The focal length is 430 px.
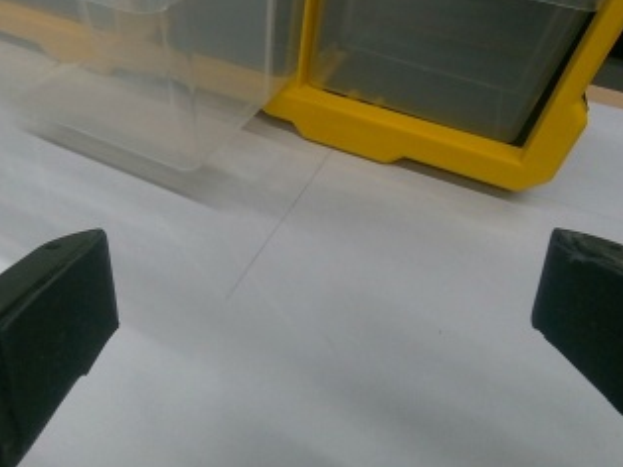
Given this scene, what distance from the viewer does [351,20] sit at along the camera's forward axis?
208 mm

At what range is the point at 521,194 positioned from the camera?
9.14 inches

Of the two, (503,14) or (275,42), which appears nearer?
(503,14)

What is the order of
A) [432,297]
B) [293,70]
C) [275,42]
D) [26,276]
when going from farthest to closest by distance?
[293,70] > [275,42] > [432,297] > [26,276]

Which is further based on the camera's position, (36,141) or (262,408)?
(36,141)

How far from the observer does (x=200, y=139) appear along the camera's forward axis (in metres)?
0.17

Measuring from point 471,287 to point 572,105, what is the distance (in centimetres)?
8.8

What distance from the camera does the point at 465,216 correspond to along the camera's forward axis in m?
0.21

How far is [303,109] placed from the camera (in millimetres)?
234

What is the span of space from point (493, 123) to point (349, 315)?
124 mm

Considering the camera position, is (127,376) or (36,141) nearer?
(127,376)

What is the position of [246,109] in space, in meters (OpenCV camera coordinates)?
(-0.031, -0.058, 0.201)

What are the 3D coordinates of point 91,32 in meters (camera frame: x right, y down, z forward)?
(-0.079, -0.072, 0.150)

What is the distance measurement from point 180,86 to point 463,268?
0.14 m

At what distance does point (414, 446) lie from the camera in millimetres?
134

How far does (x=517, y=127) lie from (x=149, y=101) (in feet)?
0.55

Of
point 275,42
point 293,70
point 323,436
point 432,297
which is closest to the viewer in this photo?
point 323,436

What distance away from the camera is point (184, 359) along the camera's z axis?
14.3 cm

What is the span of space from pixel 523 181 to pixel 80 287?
0.20m

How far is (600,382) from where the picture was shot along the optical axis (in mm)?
79

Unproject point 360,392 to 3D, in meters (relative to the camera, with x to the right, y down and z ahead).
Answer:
(0.016, 0.053, 0.144)

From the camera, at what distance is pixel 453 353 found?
16.0 cm

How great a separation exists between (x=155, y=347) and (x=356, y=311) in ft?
0.25
